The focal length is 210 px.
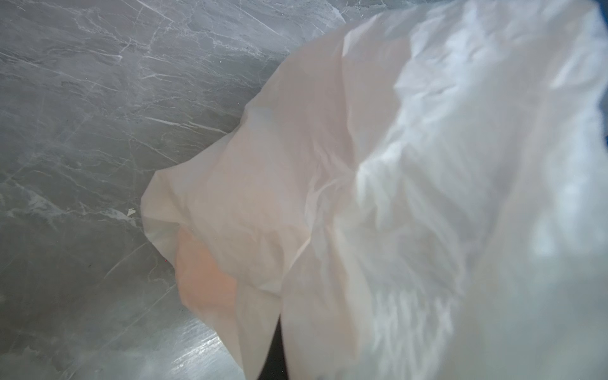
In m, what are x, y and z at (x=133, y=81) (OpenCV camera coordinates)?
(-0.172, -0.103, 0.224)

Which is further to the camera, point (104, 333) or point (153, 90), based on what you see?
point (153, 90)

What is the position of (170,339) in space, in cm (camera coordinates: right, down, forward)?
(-11.9, 13.6, 20.1)

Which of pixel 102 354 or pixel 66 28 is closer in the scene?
pixel 102 354

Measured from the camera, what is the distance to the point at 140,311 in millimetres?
197

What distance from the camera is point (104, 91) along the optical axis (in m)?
0.21

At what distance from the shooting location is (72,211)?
19.3cm

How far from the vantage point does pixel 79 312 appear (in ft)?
0.60

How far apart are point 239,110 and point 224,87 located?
3.1 cm

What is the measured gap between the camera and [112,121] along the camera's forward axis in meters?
0.21

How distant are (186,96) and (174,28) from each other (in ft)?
0.26

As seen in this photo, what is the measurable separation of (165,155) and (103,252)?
99mm

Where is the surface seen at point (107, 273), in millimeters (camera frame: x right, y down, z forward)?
(-172, 74, 194)

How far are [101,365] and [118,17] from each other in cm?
31.9

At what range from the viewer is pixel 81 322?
0.601 feet

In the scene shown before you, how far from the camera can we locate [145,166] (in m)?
0.22

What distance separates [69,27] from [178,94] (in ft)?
0.38

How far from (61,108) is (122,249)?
5.45 inches

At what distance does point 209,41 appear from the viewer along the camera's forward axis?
0.842 ft

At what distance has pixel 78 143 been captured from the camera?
0.20 metres

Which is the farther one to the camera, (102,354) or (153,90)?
(153,90)
